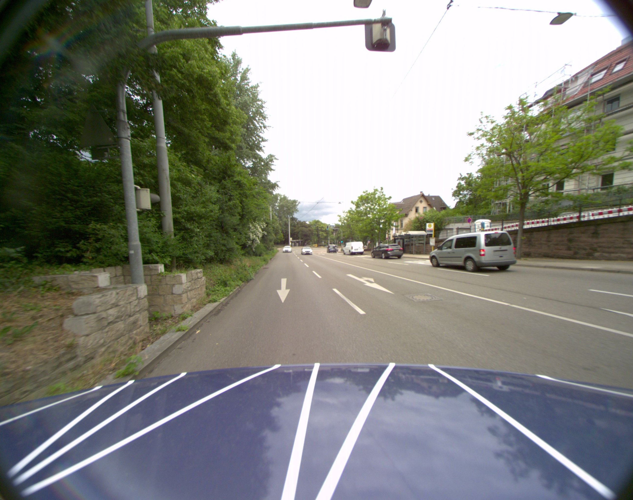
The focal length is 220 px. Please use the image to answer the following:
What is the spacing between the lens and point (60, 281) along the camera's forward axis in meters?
3.82

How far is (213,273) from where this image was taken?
9289mm

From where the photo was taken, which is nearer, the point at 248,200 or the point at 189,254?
the point at 189,254

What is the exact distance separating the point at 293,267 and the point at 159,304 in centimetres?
1251

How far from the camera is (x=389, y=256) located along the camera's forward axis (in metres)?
20.6

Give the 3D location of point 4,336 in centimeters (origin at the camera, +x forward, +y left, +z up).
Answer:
(245, 345, -92)

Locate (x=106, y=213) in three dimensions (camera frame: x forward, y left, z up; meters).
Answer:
(4.88, 4.65, 0.86)

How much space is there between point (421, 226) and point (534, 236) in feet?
80.0

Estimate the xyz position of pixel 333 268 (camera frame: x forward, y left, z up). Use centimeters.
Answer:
(1644, -118, -117)

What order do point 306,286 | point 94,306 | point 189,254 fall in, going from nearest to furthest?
point 94,306 → point 189,254 → point 306,286

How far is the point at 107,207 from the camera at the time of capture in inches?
187

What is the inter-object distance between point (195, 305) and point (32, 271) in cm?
291

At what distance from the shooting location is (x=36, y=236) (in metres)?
4.07

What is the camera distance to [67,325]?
273 centimetres

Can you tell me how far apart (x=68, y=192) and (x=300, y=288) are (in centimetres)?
678

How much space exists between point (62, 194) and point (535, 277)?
1449cm

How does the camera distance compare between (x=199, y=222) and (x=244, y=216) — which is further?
(x=244, y=216)

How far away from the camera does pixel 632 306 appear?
4912 millimetres

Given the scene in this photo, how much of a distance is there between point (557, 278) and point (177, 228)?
537 inches

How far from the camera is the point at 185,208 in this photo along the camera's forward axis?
7743mm

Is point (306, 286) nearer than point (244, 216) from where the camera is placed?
Yes

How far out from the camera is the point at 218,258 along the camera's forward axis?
397 inches

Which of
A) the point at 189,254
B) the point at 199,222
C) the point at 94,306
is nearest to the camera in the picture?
the point at 94,306
